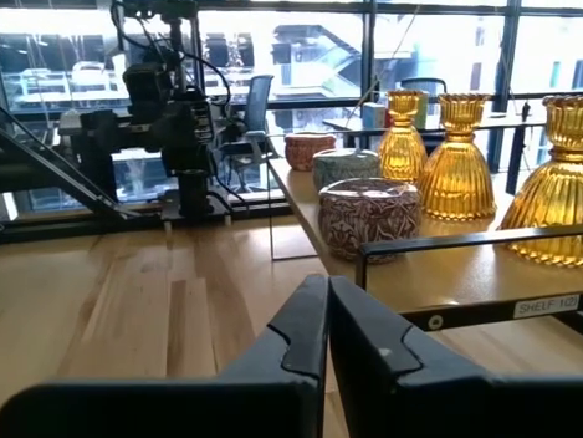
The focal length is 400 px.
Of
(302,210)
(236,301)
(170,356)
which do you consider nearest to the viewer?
(302,210)

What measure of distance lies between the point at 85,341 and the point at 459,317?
379 millimetres

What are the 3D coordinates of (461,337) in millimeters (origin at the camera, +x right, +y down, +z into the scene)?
(173, 120, 404)

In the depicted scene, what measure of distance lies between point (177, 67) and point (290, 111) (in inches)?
115.77

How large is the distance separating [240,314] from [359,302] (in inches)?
15.41

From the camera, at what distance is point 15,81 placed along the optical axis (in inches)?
119.94

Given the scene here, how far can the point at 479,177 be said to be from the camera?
305 mm

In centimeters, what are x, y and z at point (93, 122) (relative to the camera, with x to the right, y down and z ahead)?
(-26.3, -12.8, 53.3)

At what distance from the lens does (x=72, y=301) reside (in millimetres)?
493

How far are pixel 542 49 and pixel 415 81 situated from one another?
154.6 centimetres

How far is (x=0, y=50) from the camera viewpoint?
9.741ft

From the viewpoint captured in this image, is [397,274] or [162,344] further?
[162,344]

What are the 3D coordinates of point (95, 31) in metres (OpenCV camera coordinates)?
(-1.494, -1.423, 3.042)

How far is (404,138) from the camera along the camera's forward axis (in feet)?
1.382

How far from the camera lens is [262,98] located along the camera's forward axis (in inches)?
121.82

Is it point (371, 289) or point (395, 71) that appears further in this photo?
point (395, 71)

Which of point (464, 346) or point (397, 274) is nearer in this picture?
point (397, 274)

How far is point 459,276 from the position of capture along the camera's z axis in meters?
0.217

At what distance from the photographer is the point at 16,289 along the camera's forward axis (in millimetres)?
528

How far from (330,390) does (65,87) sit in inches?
138.03

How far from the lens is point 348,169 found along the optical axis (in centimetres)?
33.9

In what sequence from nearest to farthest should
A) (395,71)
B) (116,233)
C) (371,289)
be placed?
(371,289)
(116,233)
(395,71)

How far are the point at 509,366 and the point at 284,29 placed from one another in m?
3.419
